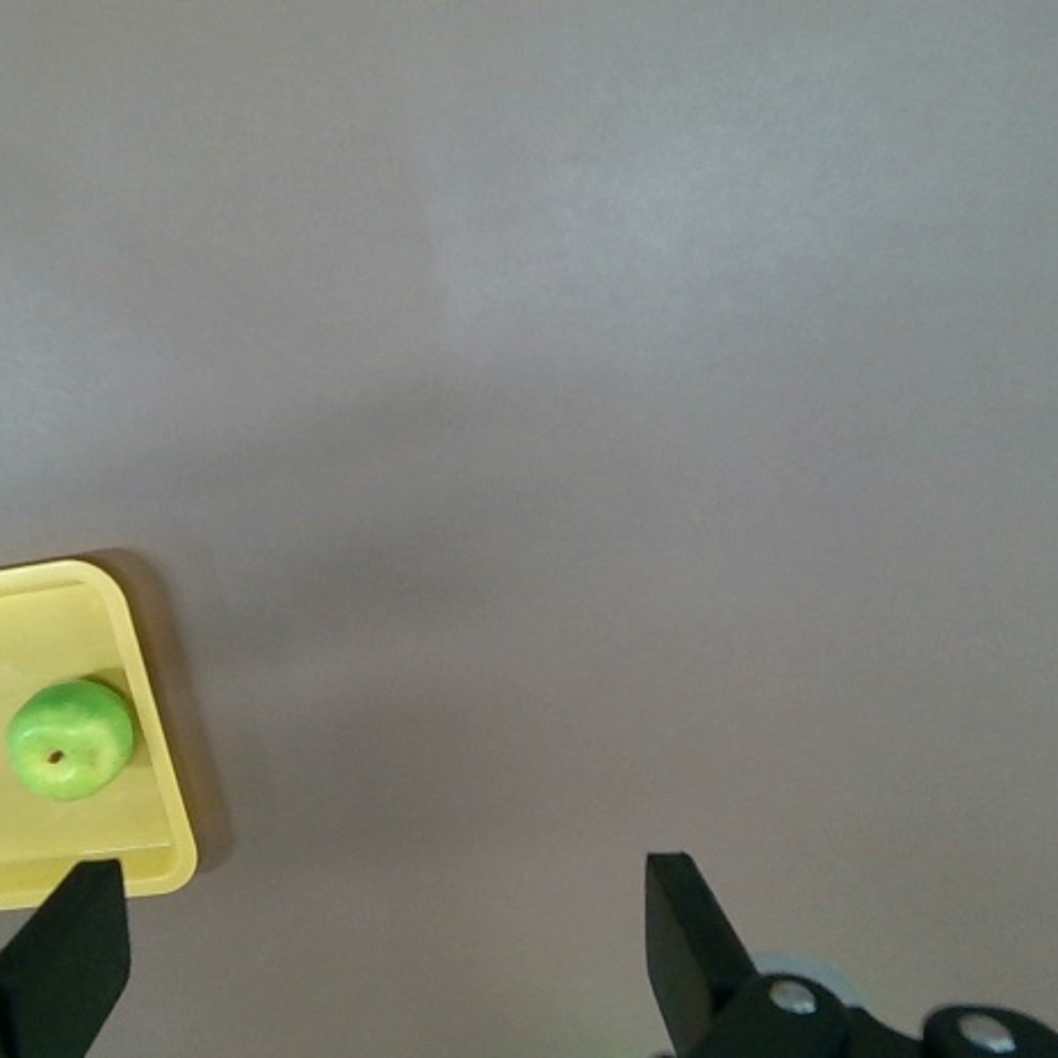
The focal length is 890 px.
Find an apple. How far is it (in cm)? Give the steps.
Location: (71, 739)
Edges: (7, 739), (133, 739)
Size in pixels = 133 - 7 = 126 px
Physical size ~ 8.0 cm
Depth = focal length * physical size / size in pixels = 890 * 8.0 / 126 = 56.5 cm
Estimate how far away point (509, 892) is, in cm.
66.5
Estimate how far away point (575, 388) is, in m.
0.56
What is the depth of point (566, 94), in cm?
51.4
